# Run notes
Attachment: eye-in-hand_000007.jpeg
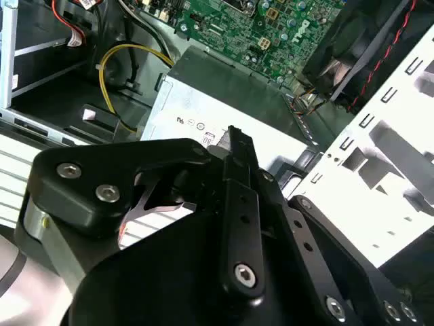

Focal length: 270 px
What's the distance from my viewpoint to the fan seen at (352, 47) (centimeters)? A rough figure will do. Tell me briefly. Close to 21 cm.
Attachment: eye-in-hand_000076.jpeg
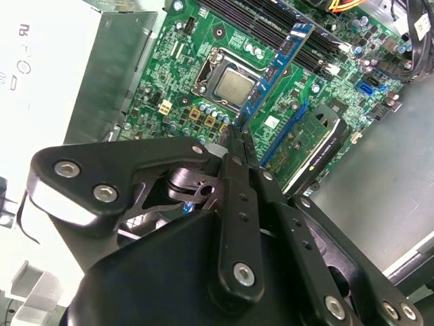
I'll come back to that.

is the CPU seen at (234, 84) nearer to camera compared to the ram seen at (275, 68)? No
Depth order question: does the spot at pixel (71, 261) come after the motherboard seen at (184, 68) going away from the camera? No
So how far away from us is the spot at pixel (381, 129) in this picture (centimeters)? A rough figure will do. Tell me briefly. Looks like 29 cm.
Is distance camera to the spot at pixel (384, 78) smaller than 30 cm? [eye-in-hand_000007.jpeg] Yes
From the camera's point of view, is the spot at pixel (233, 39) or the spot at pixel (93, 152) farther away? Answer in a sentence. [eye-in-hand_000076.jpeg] The spot at pixel (233, 39), it's more distant.
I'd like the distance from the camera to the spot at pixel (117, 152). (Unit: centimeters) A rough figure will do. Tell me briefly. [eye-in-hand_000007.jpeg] Roughly 9 cm from the viewpoint.
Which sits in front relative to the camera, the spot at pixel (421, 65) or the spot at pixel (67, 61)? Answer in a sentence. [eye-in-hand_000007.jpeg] The spot at pixel (421, 65) is closest.
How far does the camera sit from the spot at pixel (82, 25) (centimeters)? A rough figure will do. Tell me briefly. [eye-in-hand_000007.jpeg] 32 cm.
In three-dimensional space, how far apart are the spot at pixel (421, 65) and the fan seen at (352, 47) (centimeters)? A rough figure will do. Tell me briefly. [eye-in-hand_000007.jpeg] Approximately 5 cm.
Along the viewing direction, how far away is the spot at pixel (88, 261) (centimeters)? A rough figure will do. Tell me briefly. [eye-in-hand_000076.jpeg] Around 7 cm.
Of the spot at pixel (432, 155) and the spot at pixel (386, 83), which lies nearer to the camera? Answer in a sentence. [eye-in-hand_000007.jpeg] It's the spot at pixel (386, 83).
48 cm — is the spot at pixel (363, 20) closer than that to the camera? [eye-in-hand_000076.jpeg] Yes
